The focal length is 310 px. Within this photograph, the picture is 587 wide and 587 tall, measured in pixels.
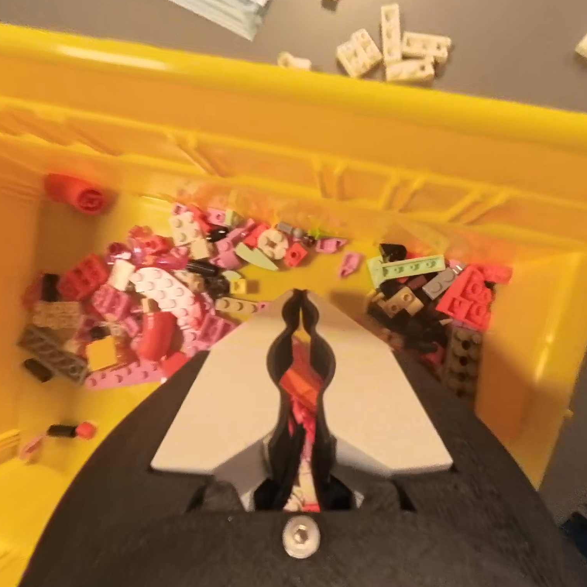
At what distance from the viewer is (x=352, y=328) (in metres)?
0.11

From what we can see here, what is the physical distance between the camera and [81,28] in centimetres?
19.7

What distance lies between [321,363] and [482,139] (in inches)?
2.88

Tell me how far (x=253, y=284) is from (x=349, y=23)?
0.14 metres

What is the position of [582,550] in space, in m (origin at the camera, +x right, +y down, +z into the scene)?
(0.695, 0.618, 0.655)

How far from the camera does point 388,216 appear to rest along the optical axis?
0.403ft

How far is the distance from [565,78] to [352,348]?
0.17 m

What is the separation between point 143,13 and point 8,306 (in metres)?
0.18

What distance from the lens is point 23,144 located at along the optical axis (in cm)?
14.8

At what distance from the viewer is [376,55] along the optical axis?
0.547 ft

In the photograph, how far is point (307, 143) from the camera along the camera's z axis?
0.09m

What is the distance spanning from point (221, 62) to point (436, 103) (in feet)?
0.16

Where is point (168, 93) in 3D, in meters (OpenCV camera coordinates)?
(-0.030, -0.049, 0.085)

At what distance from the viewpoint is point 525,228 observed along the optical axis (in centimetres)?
10.5

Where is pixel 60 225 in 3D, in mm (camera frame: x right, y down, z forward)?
(-137, -38, 197)

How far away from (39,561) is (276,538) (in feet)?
0.13

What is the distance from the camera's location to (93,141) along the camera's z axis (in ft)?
0.41

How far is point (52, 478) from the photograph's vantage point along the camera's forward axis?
0.628 ft
